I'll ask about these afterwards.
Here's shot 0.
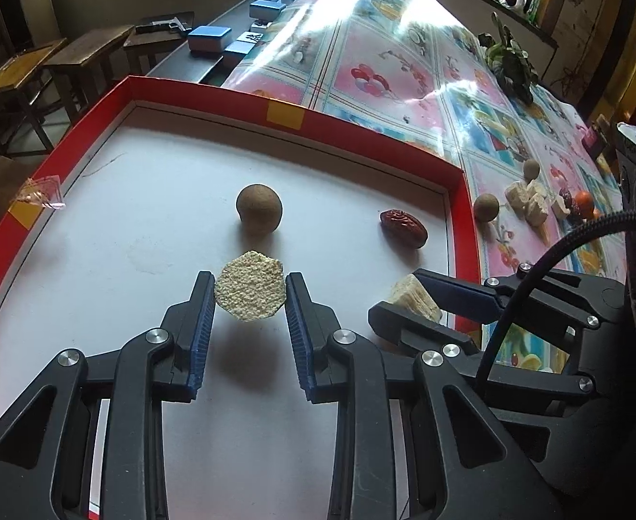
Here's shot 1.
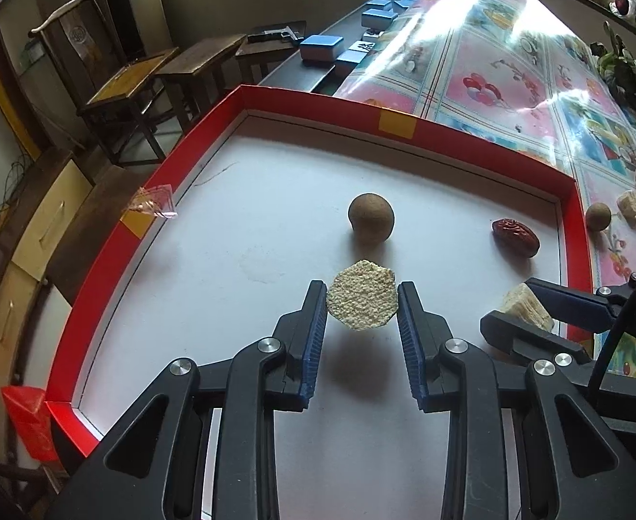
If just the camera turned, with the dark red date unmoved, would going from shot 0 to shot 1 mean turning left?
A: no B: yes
B
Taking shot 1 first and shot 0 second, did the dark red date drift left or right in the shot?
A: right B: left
B
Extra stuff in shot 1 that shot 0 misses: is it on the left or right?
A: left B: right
A
